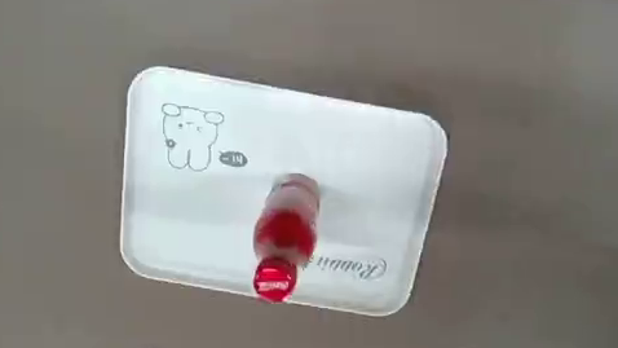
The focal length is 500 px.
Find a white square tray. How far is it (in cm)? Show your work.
Location: (166, 217)
Endpoints: (123, 167), (428, 223)
Span in pixels = √((428 - 123)² + (223 - 167)²) = 310 px
Actual span ≈ 31.4 cm
Distance = focal length × actual span / span in pixels = 500 × 31.4 / 310 = 50.6 cm
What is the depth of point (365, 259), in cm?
53.2
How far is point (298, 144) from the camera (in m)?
0.494
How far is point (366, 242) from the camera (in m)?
0.526
